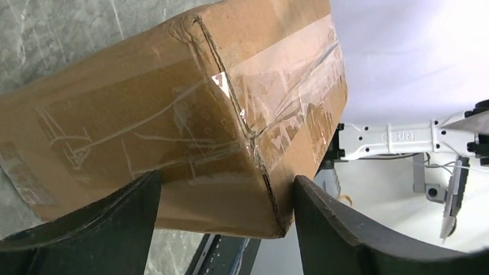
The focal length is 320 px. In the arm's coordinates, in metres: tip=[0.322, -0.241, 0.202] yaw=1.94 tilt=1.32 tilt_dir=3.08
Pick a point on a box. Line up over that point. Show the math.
Box: pixel (225, 99)
Going straight down, the gripper lands at: (224, 180)
Offset right in the image ≈ -0.034 m
Offset up in the image ≈ 0.025 m
Image right, in the arm's axes = (cos(yaw), sin(yaw)) = (cos(1.94), sin(1.94)) = (-0.361, 0.933)
Image up, in the arm's axes = (-sin(yaw), cos(yaw)) = (-0.933, -0.361)
Move = offset right × image right + offset up × image up = -0.034 × (-0.361, 0.933) + 0.025 × (-0.933, -0.361) = (-0.011, -0.041) m
New position = tip + move = (0.322, -0.241) + (-0.011, -0.041) = (0.311, -0.282) m
Distance to move = √((-0.011)² + (-0.041)²) = 0.042 m
Lined up before the move (within 0.02 m)? 0.042 ≥ 0.02, so no
